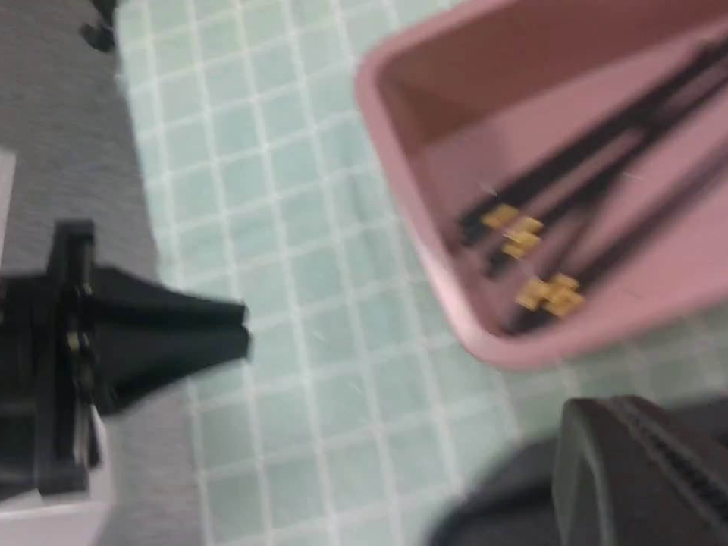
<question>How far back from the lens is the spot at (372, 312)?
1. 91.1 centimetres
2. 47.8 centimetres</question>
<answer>2</answer>
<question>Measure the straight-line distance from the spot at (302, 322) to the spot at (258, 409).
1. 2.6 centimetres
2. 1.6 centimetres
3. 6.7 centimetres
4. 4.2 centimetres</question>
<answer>3</answer>
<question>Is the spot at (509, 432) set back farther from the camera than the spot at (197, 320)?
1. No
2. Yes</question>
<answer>2</answer>
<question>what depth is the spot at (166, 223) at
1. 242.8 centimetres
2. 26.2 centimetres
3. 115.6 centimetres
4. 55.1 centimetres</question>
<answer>4</answer>
